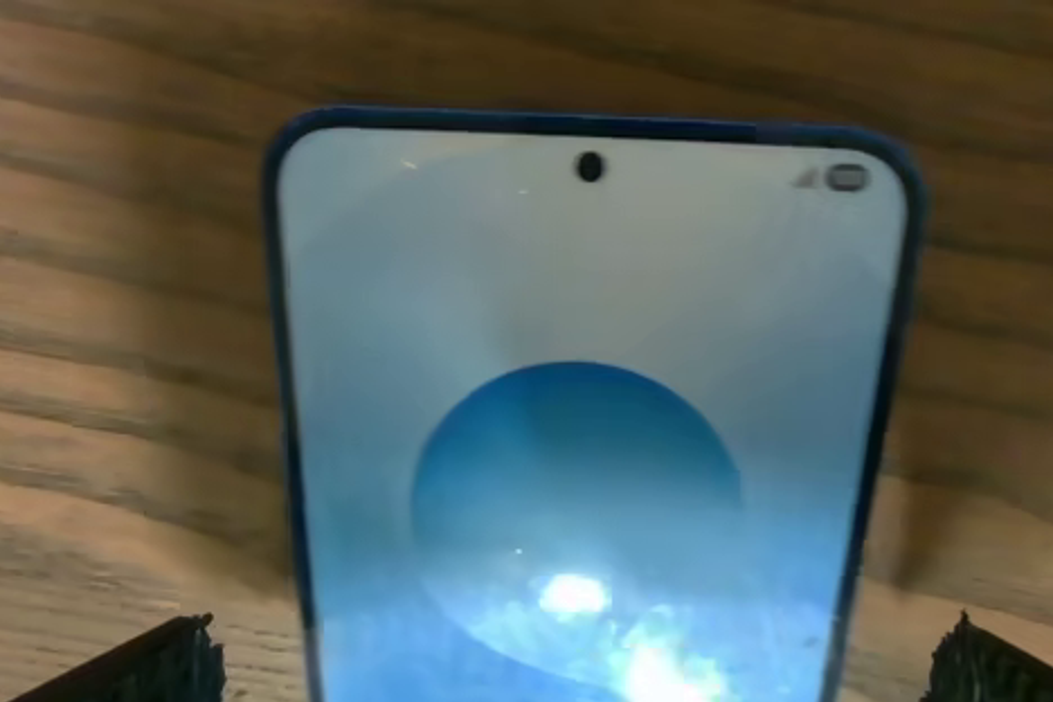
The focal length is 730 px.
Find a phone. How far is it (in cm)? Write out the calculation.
Pixel: (592, 295)
Edges: (289, 459), (876, 459)
Span in the image = 876 - 289 = 587 px
Physical span ≈ 7.5 cm
Depth = focal length × physical span / span in the image = 730 × 7.5 / 587 = 9.3 cm
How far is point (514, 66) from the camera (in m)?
0.09
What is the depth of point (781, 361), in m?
0.09
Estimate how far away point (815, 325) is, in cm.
8.6
